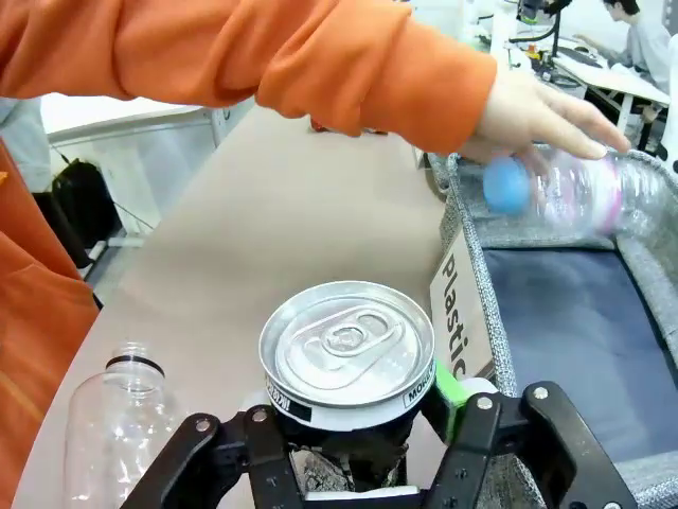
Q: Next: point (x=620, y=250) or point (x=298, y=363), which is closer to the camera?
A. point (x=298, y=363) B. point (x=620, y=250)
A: A
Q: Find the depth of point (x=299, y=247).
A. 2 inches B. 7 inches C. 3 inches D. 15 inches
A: D
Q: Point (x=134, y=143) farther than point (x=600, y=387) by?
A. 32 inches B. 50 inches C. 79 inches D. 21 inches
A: B
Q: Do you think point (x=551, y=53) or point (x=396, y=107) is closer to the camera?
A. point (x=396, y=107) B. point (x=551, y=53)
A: A
